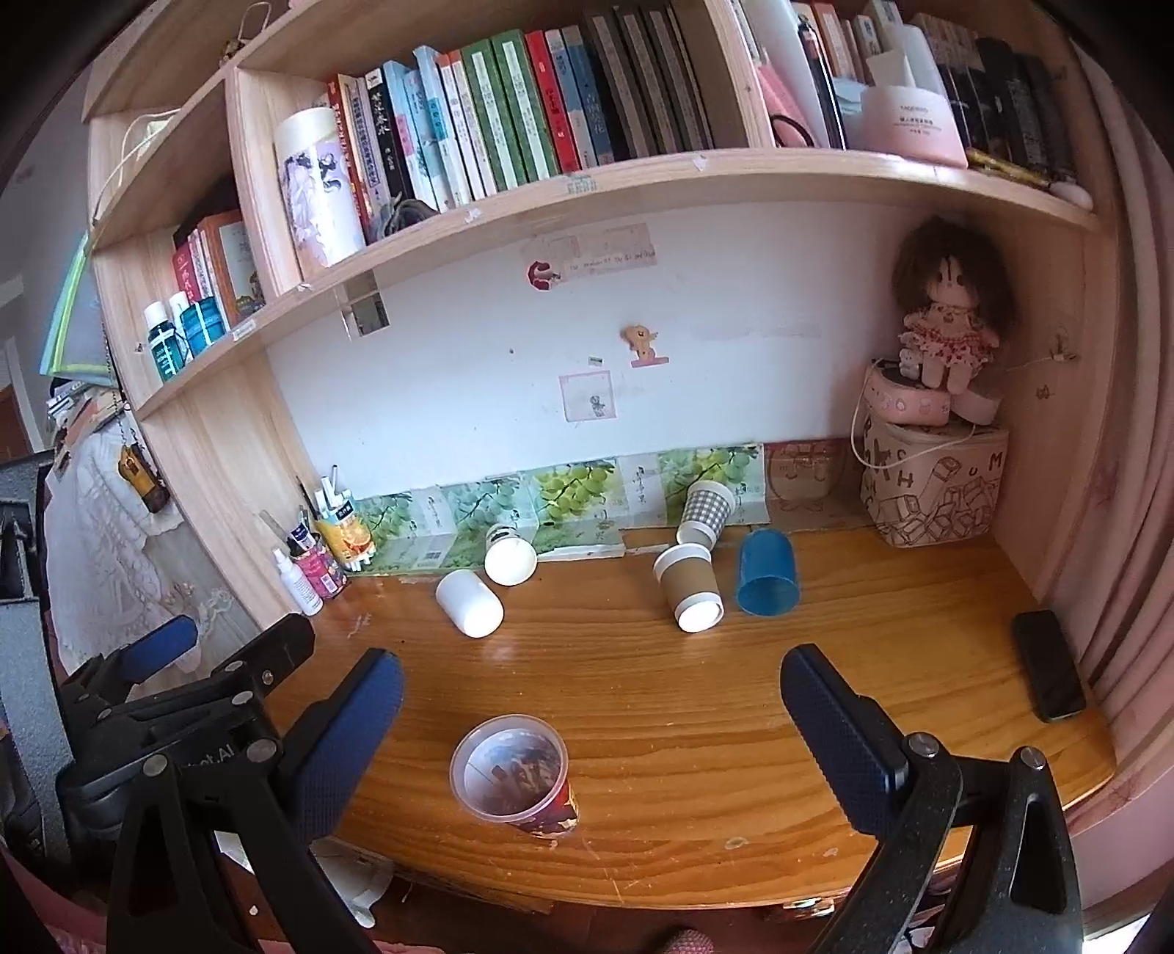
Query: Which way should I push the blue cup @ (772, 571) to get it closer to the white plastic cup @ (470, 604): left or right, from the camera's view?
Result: left
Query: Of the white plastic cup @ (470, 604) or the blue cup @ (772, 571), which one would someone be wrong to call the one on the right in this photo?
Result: the white plastic cup
